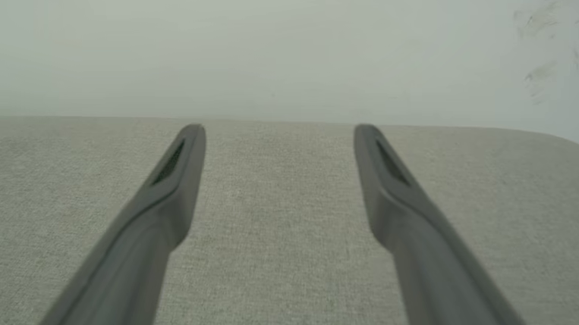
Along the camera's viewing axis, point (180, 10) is 574 millimeters out.
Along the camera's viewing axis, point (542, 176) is 381 millimeters out.
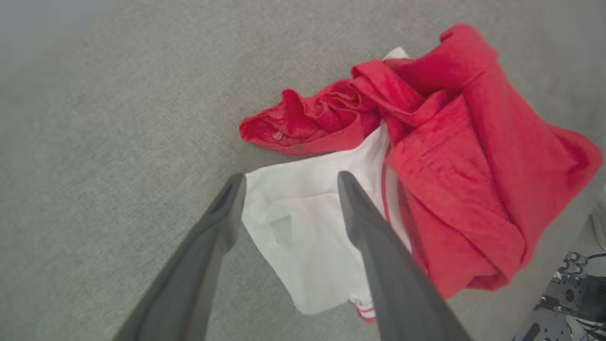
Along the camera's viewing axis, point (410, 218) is 159 millimeters out.
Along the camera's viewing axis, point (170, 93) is 186 millimeters out.
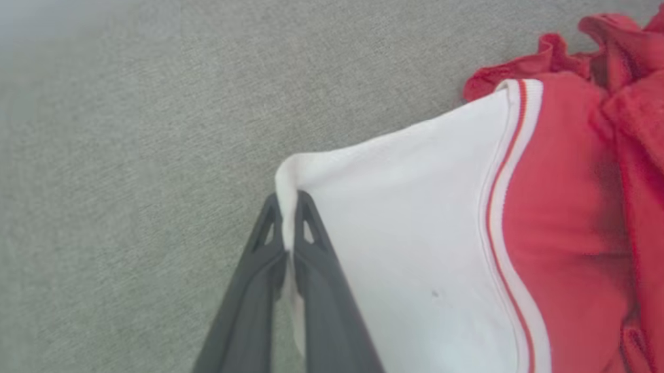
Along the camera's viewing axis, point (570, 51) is 214 millimeters out.
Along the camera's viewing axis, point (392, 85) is 199 millimeters out.
